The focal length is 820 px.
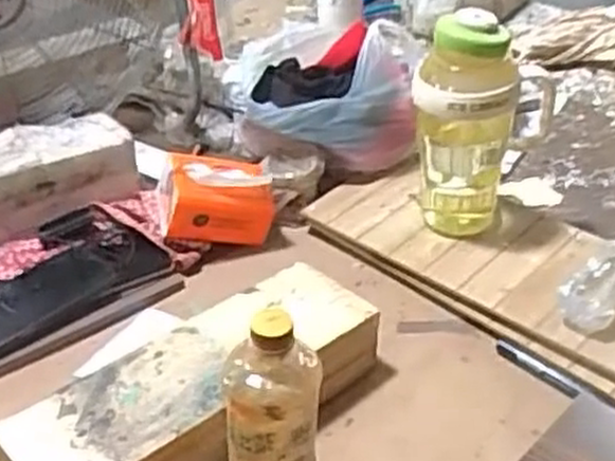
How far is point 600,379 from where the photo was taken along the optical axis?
2.543 ft

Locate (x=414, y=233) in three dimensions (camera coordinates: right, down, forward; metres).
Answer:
(0.125, 0.003, 0.966)

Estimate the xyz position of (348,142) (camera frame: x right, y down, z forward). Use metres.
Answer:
(0.053, -0.114, 1.056)

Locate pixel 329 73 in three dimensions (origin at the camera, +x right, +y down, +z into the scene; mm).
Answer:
(29, -204, 1064)

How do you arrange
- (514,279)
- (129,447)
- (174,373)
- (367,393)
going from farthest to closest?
(514,279), (367,393), (174,373), (129,447)

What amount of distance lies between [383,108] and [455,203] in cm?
15.6

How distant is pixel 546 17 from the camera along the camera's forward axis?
1.42m

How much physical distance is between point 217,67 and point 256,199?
45.3 cm

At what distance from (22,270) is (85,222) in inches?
3.72

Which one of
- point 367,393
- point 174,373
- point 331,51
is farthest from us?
point 331,51

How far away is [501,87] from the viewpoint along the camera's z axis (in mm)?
814

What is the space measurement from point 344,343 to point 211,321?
125 millimetres

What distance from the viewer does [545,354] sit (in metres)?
0.81

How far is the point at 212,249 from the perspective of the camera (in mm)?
974

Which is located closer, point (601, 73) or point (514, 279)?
point (514, 279)

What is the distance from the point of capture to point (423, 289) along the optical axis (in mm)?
901

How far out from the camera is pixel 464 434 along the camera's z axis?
75.4cm

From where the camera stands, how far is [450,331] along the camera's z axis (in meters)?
0.87

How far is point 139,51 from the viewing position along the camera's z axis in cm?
128.8

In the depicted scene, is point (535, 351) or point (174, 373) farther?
point (535, 351)

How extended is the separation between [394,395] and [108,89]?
2.435 ft

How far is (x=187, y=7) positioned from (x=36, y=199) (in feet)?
1.18
